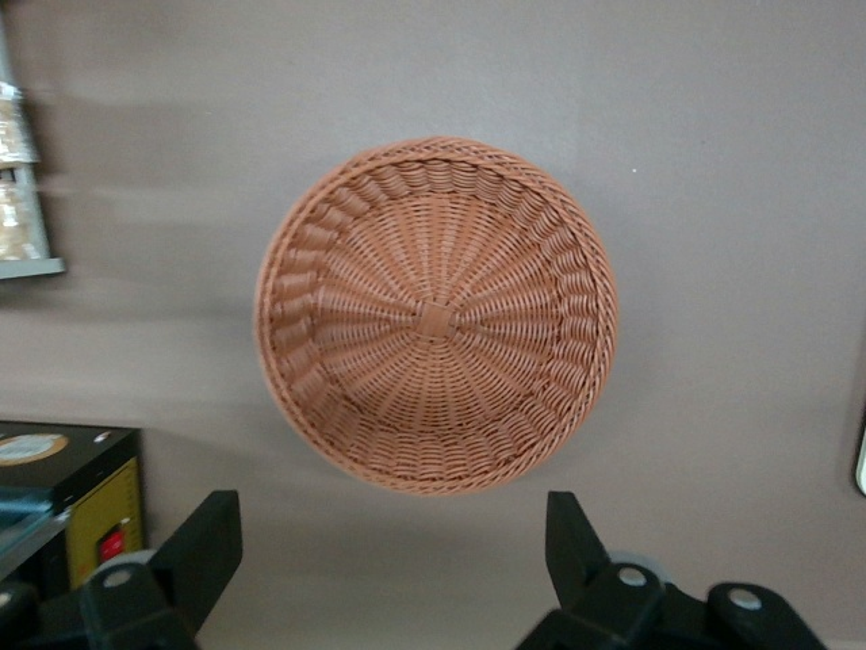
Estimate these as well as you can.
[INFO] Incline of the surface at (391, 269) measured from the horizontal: 4 deg
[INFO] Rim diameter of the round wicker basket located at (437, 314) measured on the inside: 272mm
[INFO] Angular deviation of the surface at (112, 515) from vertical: 1 deg
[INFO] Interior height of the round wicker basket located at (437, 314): 43mm
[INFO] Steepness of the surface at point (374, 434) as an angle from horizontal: 56 deg
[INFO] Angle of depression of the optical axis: 79 deg
